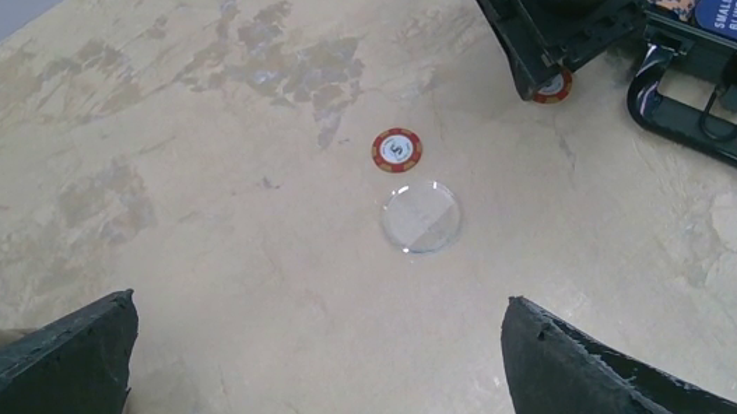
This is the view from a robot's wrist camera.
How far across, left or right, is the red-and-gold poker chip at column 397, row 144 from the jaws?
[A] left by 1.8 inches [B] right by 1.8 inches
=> [B]
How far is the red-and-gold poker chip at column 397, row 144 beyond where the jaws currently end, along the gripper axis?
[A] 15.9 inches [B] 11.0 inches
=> [B]
